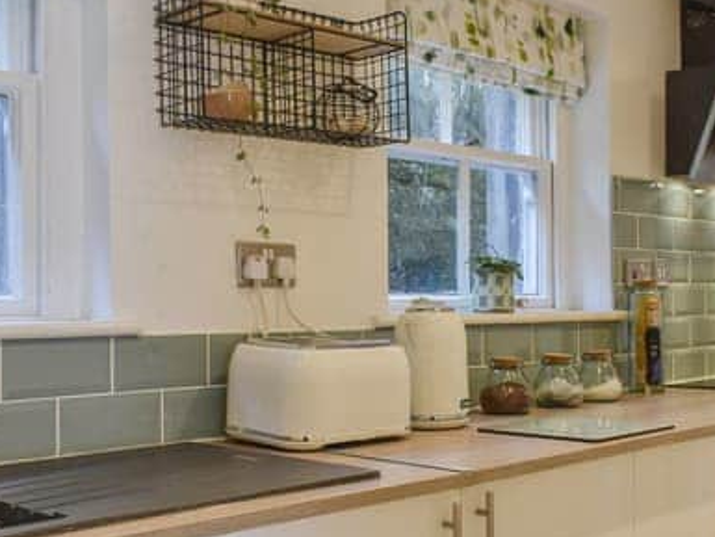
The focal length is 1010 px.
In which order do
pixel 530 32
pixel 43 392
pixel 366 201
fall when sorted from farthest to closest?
pixel 530 32 → pixel 366 201 → pixel 43 392

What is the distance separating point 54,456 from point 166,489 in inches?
16.6

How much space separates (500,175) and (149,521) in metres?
1.99

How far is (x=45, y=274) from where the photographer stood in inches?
78.9

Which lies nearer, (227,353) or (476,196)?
(227,353)

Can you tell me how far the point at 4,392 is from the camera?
5.87ft

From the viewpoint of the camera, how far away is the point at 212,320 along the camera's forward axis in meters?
2.11

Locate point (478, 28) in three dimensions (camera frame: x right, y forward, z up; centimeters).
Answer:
(34, 282, 67)

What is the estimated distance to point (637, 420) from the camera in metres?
2.33

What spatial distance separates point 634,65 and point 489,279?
37.6 inches

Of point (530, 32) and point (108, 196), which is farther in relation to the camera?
point (530, 32)

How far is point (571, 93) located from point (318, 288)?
1279mm

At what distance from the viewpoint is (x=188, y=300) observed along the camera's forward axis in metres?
2.07

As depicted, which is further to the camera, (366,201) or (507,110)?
(507,110)

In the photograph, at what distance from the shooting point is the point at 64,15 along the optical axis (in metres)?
2.04

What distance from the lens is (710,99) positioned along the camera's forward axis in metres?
3.21

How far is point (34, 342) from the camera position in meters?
1.83

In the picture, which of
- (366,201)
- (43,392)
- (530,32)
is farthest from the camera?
(530,32)

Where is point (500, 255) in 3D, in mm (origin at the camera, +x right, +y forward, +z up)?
(440, 3078, 40)

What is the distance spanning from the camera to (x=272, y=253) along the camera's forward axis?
86.5 inches

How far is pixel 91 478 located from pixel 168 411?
399 millimetres

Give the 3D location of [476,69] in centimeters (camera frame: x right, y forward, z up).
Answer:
(34, 285, 56)

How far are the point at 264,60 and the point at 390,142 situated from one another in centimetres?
34
